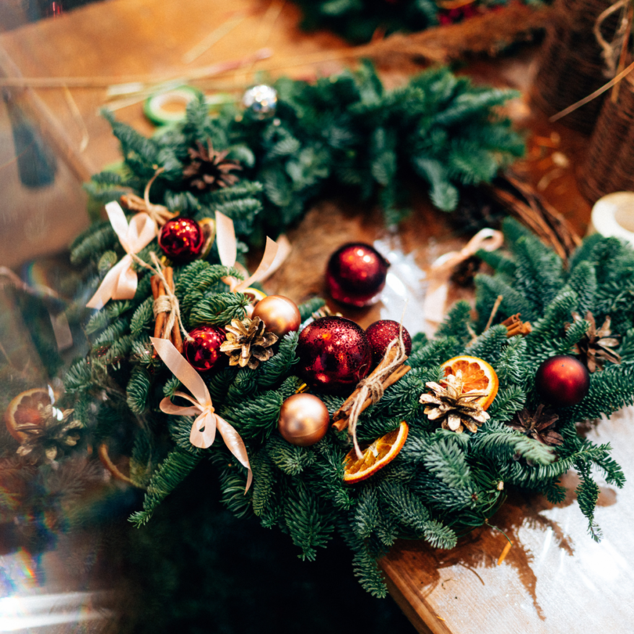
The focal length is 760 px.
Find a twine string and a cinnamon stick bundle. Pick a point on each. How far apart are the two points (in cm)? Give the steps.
Twine string: pixel (374, 387), depth ≈ 58.4 cm
Cinnamon stick bundle: pixel (165, 314), depth ≈ 61.8 cm
Offset across the image ≈ 17.7 cm
Depth offset = 61.8 - 58.4 = 3.4 cm
Straight-line distance = √(offset across the image² + depth offset²) = √(17.7² + 3.4²) = 18.0 cm
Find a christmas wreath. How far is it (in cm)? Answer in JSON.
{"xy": [316, 149], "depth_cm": 80.8}
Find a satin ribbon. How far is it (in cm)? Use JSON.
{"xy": [199, 406], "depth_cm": 58.8}
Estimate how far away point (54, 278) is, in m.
0.678
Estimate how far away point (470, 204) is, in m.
0.844
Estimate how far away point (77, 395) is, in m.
0.610
